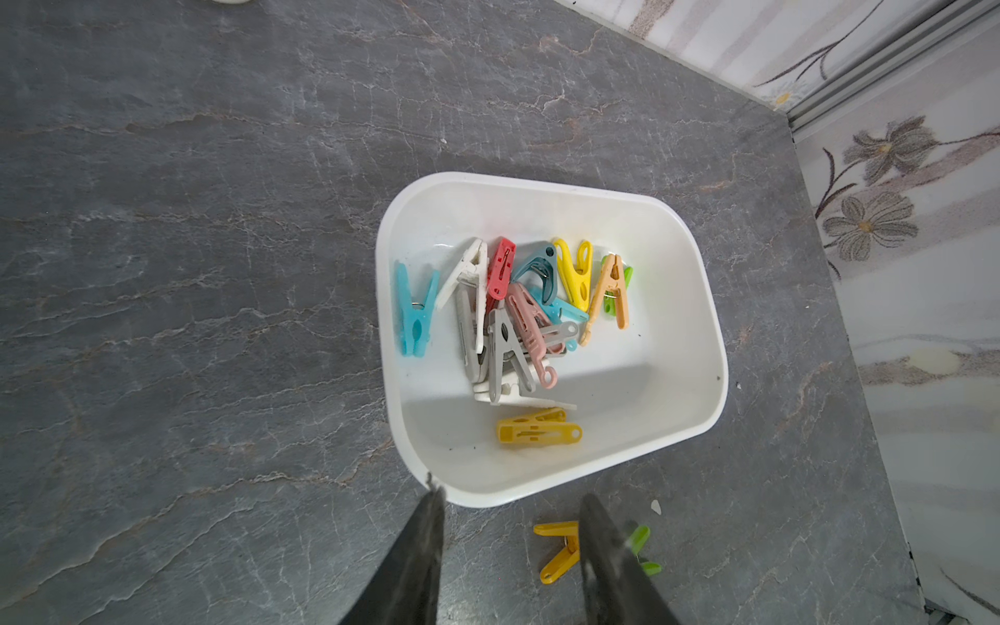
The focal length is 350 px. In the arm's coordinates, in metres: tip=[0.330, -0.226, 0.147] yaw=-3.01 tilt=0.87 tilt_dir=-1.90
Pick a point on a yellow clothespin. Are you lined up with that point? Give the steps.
Yellow clothespin: pixel (557, 563)
Where the gripper would land if it went straight down: (432, 472)
Offset right in the picture ≈ 0.103 m
Offset up in the picture ≈ -0.064 m
Picture right, in the arm's axes = (cos(yaw), sin(yaw)) = (cos(-3.01), sin(-3.01)) = (-0.991, -0.131)
Picture up, in the arm's axes = (-sin(yaw), cos(yaw)) = (0.131, -0.991)
Move = offset right × picture right + offset up × picture up = 0.103 × (-0.991, -0.131) + (-0.064) × (0.131, -0.991) = (-0.110, 0.050) m
Goal = tip + move = (0.330, -0.226) + (-0.110, 0.050) = (0.220, -0.176) m
Distance to move = √((-0.110)² + 0.050²) = 0.121 m
Lined up (within 0.02 m)? 0.121 ≥ 0.02, so no
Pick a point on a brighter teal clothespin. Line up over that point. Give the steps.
Brighter teal clothespin: pixel (414, 315)
Where the gripper would land if it went straight down: (432, 472)
Offset right in the picture ≈ -0.003 m
Offset up in the picture ≈ 0.080 m
Picture right, in the arm's axes = (cos(yaw), sin(yaw)) = (cos(-3.01), sin(-3.01)) = (-0.991, -0.131)
Picture up, in the arm's axes = (-sin(yaw), cos(yaw)) = (0.131, -0.991)
Move = offset right × picture right + offset up × picture up = -0.003 × (-0.991, -0.131) + 0.080 × (0.131, -0.991) = (0.013, -0.079) m
Goal = tip + move = (0.330, -0.226) + (0.013, -0.079) = (0.343, -0.305) m
Distance to move = √(0.013² + (-0.079)²) = 0.080 m
Lined up already (within 0.02 m)? 0.080 ≥ 0.02, so no
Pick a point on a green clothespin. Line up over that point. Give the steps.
Green clothespin: pixel (609, 300)
Where the gripper would land if it went straight down: (432, 472)
Offset right in the picture ≈ 0.161 m
Offset up in the picture ≈ 0.112 m
Picture right, in the arm's axes = (cos(yaw), sin(yaw)) = (cos(-3.01), sin(-3.01)) = (-0.991, -0.131)
Picture up, in the arm's axes = (-sin(yaw), cos(yaw)) = (0.131, -0.991)
Move = offset right × picture right + offset up × picture up = 0.161 × (-0.991, -0.131) + 0.112 × (0.131, -0.991) = (-0.145, -0.132) m
Goal = tip + move = (0.330, -0.226) + (-0.145, -0.132) = (0.185, -0.358) m
Distance to move = √((-0.145)² + (-0.132)²) = 0.196 m
Lined up already (within 0.02 m)? 0.196 ≥ 0.02, so no
